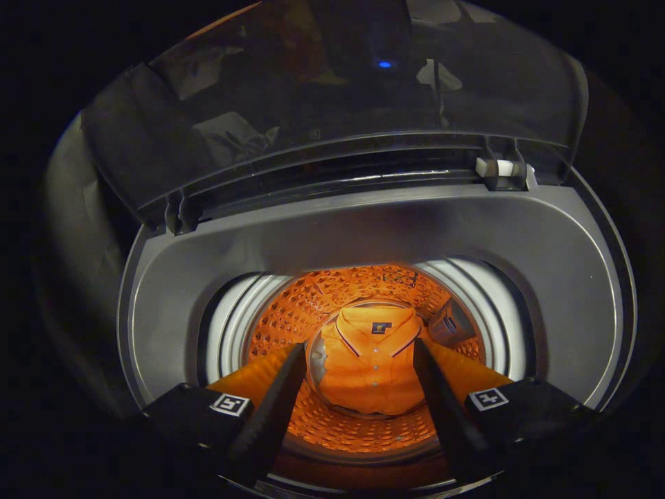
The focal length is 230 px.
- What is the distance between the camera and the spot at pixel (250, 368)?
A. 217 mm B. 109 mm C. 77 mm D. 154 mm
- B
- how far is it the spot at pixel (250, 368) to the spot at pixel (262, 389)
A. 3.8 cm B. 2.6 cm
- B
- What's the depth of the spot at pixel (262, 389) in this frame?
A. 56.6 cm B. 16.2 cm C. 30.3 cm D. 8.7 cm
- D
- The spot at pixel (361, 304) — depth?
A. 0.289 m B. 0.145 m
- A
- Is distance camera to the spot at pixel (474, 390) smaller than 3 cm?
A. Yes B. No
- B
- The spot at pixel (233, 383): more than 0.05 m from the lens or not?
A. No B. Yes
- B
